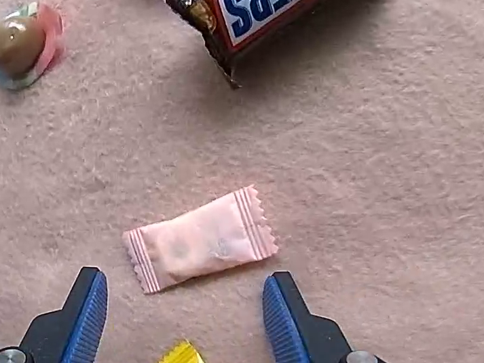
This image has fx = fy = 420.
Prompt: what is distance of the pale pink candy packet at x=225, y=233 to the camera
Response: roughly 129 millimeters

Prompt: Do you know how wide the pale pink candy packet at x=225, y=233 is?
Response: roughly 21 millimeters

